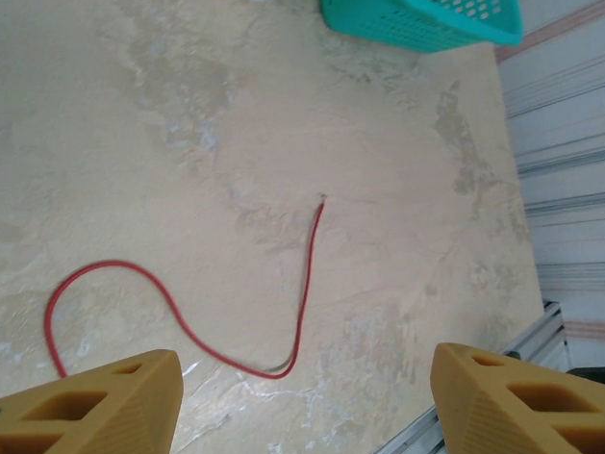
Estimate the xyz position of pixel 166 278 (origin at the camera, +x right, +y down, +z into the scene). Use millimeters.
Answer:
(-92, 35, 254)

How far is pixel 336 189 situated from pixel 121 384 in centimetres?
30.7

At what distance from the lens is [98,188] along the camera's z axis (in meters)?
0.234

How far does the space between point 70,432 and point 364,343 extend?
0.330m

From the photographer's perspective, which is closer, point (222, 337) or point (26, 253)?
point (26, 253)

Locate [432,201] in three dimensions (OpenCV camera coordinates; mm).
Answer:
(162, -32, 467)

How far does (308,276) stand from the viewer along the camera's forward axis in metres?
0.327

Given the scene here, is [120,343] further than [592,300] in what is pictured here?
No

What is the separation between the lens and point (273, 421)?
292 mm

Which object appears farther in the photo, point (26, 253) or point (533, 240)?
point (533, 240)

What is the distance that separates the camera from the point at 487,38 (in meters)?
0.384

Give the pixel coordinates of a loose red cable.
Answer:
(309, 276)

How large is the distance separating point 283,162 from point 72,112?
0.161 meters

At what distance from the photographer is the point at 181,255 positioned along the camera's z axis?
0.262 meters

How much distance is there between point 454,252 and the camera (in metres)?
0.485

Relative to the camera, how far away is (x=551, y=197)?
67.3cm

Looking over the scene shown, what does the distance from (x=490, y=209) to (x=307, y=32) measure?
37.8cm

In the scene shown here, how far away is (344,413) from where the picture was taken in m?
0.339
